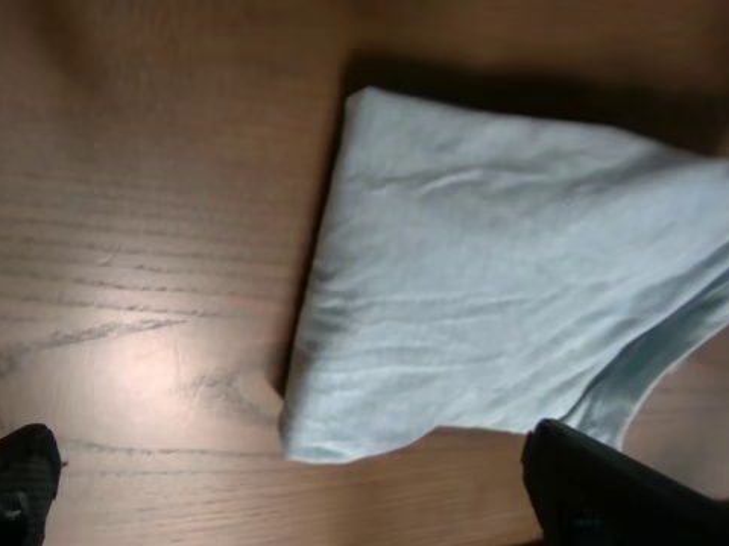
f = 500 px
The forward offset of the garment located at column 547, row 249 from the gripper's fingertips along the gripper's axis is 14.7 cm.
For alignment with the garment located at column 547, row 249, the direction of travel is right.
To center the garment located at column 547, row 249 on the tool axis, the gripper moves 12.3 cm right and 2.1 cm down.
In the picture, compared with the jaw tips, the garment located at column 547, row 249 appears higher.
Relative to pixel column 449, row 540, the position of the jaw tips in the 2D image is higher.
